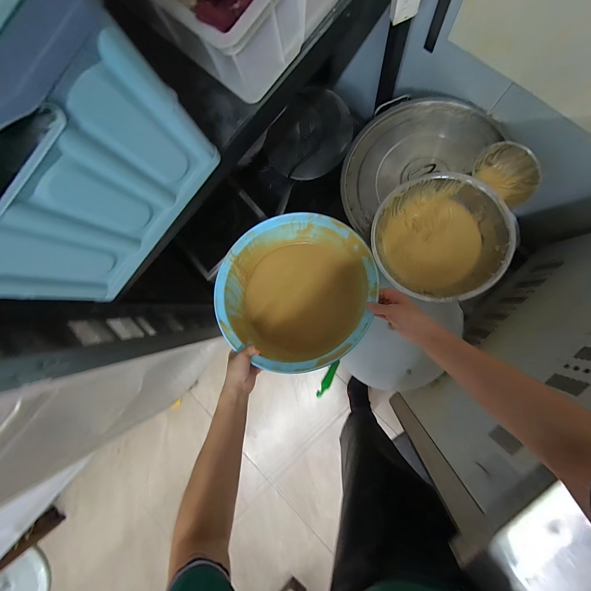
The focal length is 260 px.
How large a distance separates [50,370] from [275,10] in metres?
0.645

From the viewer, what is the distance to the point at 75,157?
0.301 metres

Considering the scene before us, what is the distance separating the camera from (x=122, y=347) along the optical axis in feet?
1.909

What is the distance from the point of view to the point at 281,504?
1.303 metres

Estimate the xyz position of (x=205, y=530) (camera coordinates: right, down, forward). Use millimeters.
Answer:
(-121, 315, 342)

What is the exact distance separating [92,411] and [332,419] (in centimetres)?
93.7

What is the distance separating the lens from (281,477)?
1299 millimetres

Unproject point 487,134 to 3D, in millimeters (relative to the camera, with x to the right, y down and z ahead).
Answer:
(565, -473, 751)

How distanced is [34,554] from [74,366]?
2204mm

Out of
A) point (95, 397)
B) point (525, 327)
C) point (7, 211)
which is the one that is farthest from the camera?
point (95, 397)

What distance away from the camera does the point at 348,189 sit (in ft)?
2.560

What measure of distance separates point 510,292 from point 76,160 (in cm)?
109.0

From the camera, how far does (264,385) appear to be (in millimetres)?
1261

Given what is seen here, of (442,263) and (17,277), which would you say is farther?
(442,263)

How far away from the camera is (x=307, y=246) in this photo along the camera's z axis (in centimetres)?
67.3

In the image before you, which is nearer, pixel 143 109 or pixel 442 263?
pixel 143 109

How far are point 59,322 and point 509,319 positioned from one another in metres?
1.093

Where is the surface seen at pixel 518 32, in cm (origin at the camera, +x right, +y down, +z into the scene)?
(50.1, -58.9, 57.3)

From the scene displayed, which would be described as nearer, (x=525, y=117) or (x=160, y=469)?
(x=525, y=117)

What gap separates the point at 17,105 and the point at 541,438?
64.3 cm

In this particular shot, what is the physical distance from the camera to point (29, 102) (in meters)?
0.238

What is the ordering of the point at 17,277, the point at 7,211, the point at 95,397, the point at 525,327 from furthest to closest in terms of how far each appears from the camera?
the point at 95,397 → the point at 525,327 → the point at 17,277 → the point at 7,211

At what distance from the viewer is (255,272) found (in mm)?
679
